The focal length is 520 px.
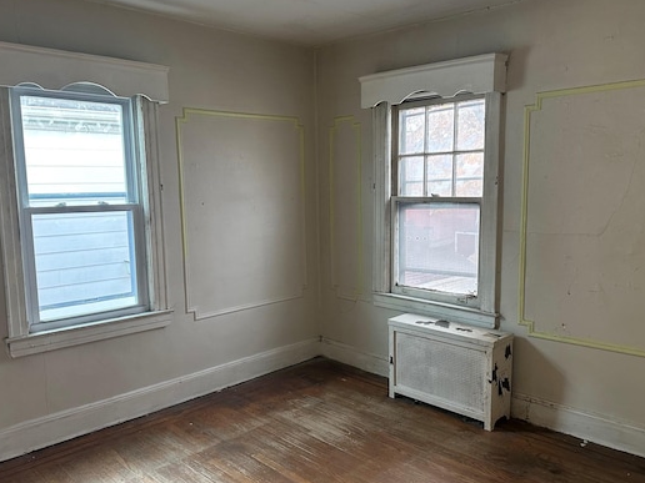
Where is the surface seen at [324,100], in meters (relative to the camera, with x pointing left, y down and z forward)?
(-0.01, -1.15, 4.34)

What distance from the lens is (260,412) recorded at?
11.4ft

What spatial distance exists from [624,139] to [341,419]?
7.59ft

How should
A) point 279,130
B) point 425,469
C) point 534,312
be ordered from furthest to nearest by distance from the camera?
point 279,130 > point 534,312 > point 425,469

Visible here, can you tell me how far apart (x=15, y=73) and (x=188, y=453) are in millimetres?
2273

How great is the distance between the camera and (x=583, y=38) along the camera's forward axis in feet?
9.88

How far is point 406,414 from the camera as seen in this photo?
3.43 meters

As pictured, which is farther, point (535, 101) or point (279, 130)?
point (279, 130)

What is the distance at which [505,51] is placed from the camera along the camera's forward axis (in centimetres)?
329

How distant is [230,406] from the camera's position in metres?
3.57

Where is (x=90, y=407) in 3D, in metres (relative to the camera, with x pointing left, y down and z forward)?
(1.44, 1.03, 3.17)

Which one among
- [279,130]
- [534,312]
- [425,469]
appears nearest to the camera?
[425,469]

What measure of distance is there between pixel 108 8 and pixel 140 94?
1.70 ft

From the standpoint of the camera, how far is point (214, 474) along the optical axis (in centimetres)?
272

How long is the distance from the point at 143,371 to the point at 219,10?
2.37 meters

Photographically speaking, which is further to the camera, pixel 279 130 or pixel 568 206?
pixel 279 130

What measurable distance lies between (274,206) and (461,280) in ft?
5.06

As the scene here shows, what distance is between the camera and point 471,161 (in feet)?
11.5

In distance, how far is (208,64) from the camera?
3654 millimetres

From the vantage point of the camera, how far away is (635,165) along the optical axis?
113 inches

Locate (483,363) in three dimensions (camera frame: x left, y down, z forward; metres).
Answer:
(-0.98, 0.75, 3.22)

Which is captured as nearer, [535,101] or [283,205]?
[535,101]

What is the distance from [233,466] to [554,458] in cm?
176
